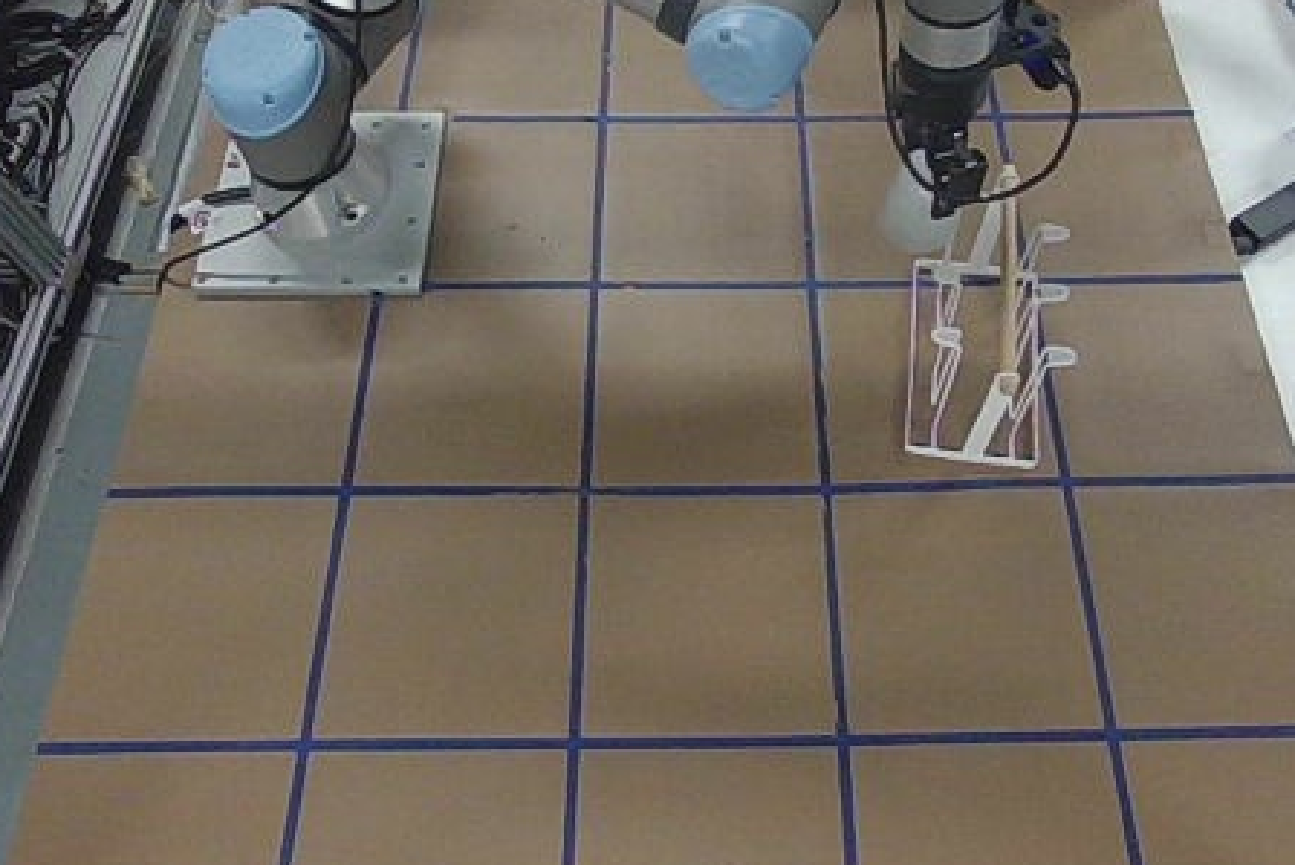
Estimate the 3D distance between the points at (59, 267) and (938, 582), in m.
1.744
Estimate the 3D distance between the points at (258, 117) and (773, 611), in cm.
68.1
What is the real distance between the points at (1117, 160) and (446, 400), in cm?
82.1
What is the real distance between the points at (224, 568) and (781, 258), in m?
0.655
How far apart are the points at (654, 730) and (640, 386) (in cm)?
34.4
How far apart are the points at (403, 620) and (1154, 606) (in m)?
0.706
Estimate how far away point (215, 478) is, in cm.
107.0
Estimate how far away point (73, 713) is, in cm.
95.9
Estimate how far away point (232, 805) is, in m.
0.924
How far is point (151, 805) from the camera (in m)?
0.923
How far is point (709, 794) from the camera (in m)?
0.927
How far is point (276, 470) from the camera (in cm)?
107.7
